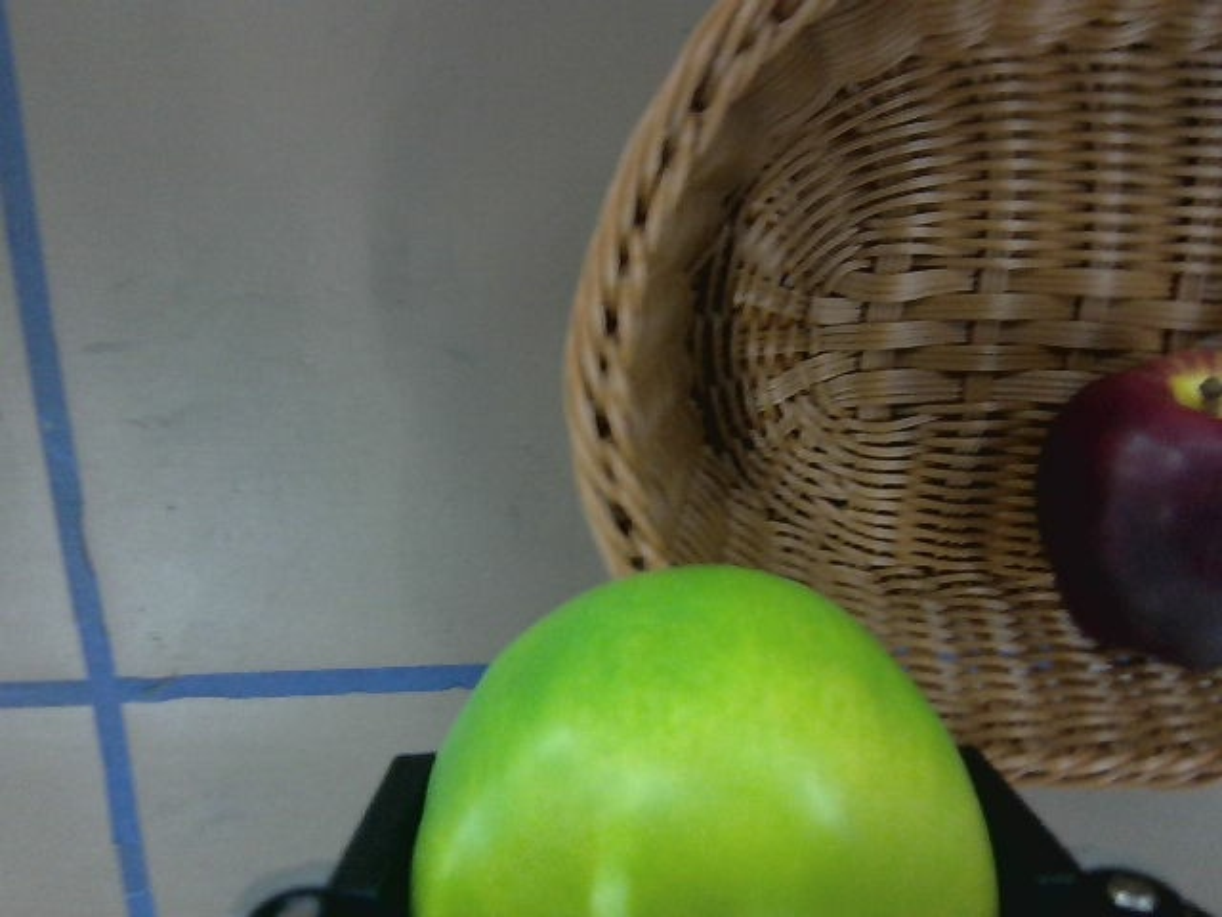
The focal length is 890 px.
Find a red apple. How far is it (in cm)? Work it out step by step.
Position in the image: (1131, 463)
Edges: (1129, 371), (1129, 648)
Apparent size = 648 - 371 = 277 px
Real size: about 8.2 cm
Distance = focal length * real size / apparent size = 890 * 8.2 / 277 = 26.3 cm
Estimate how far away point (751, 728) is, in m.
0.112
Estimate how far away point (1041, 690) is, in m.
0.284
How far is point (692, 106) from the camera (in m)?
0.206
